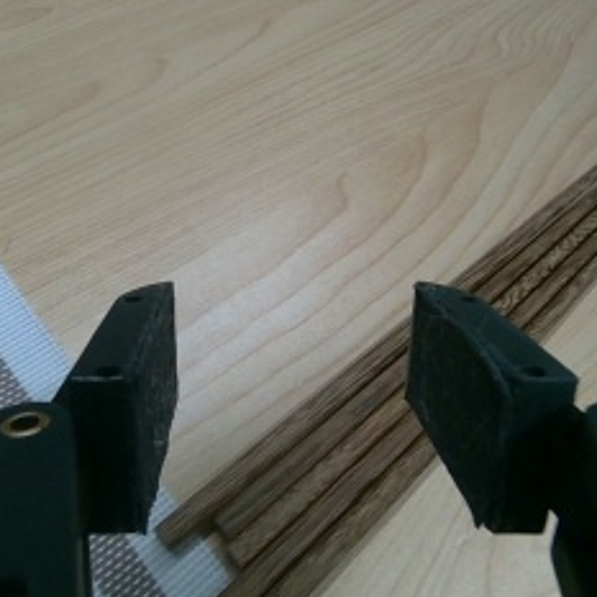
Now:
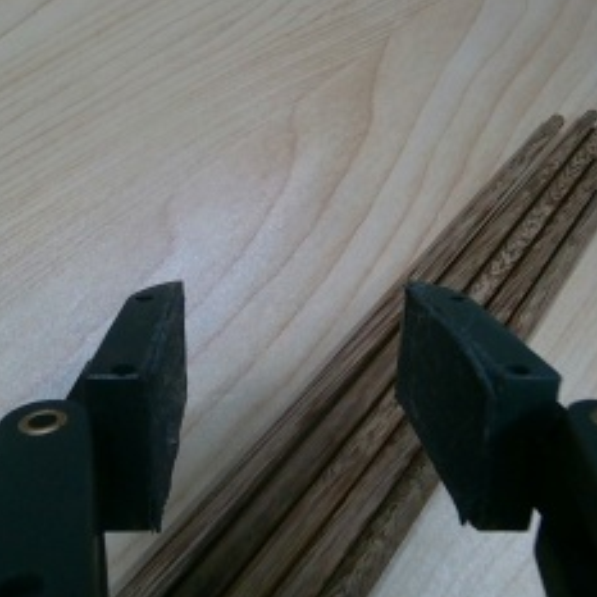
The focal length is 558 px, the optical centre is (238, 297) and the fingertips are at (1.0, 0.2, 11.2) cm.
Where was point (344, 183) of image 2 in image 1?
[450, 191]
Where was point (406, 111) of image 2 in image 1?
[504, 138]
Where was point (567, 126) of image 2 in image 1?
out of view
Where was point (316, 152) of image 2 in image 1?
[438, 160]
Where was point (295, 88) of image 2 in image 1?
[425, 115]
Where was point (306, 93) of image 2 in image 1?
[432, 119]
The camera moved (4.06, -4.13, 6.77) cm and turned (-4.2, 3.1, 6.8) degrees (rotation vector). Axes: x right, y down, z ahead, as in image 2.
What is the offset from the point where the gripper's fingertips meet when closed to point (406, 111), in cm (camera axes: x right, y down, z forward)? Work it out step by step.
In image 1: (504, 138)
Lens distortion: small
With the camera's turn undone = (504, 138) rotated by (4.2, -3.1, -6.8) degrees = (451, 68)
Parallax in x = 451 − 406 = 45 px
Pixels from centre = 451 − 238 = 213 px
Depth = (focal length × move right − pixels from centre × move ahead) / parallax = (558 × 4.06 − 213 × 6.77) / 45 = (2265.48 − 1442.01) / 45 = 823.47 / 45 = 18.3 cm
Right of the camera = (x − centre x) × depth / focal length = (406 − 238) × 18.3 / 558 = 5.5 cm
Down from the camera = (y − centre y) × depth / focal length = (111 − 297) × 18.3 / 558 = -6.1 cm
Offset = (right, down, depth) − fingertips = (5.5, -6.1, 18.3) − (1.0, 0.2, 11.2) = (4.5, -6.3, 7.1) cm
Between the fingers? no
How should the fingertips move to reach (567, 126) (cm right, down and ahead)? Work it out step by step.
In image 1: out of view, so can't triangulate
Depth by eye ≈ 18.3 cm
Right of the camera = (x − centre x) × depth / focal length = (567 − 238) × 18.3 / 558 = 10.8 cm
Down from the camera = (y − centre y) × depth / focal length = (126 − 297) × 18.3 / 558 = -5.6 cm
Offset = (right, down, depth) − fingertips = (10.8, -5.6, 18.3) − (1.0, 0.2, 11.2) = (9.8, -5.8, 7.1) cm
Between the fingers? no
